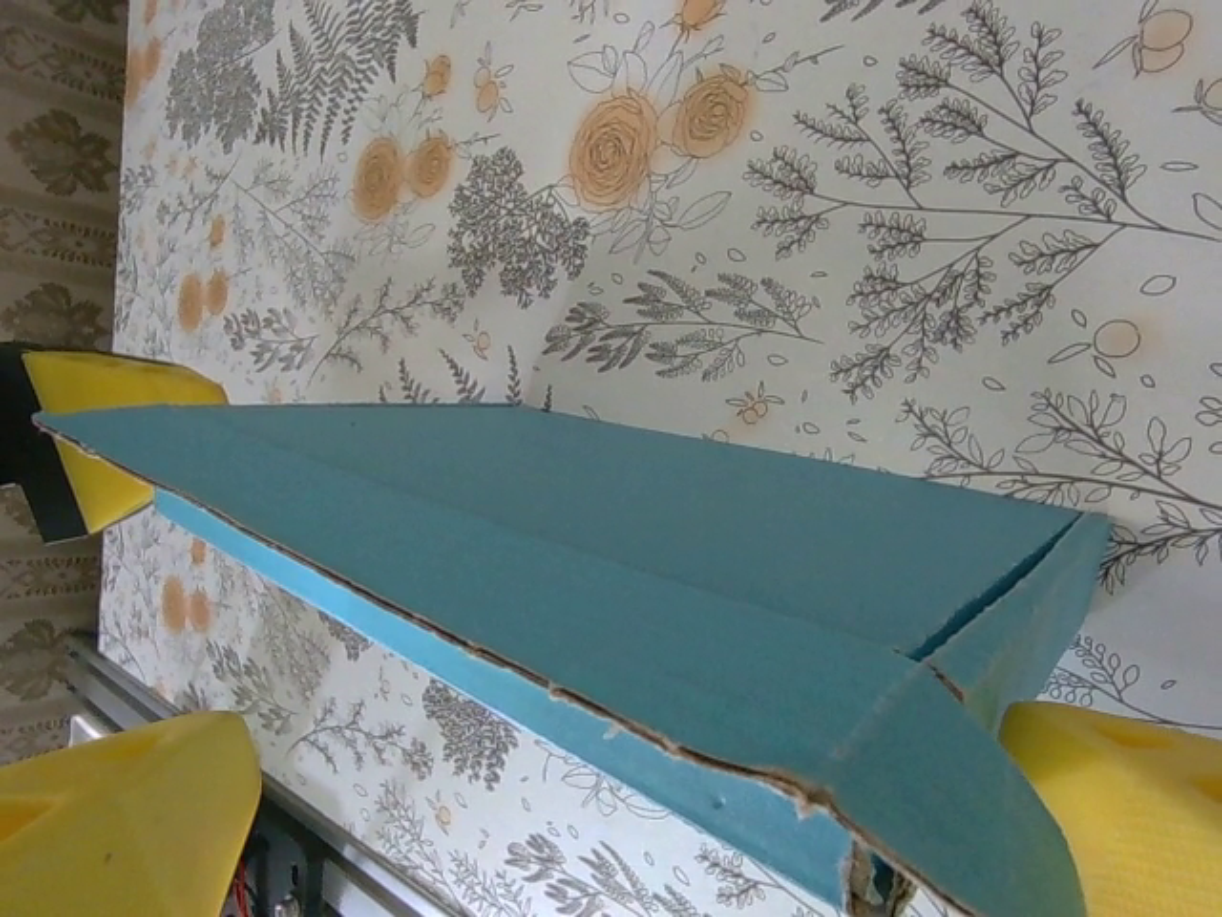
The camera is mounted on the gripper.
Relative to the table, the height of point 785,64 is 0.000 meters.
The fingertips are 0.132 meters off the table.
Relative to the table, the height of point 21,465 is 0.144 meters.
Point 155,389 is 0.119 meters above the table.
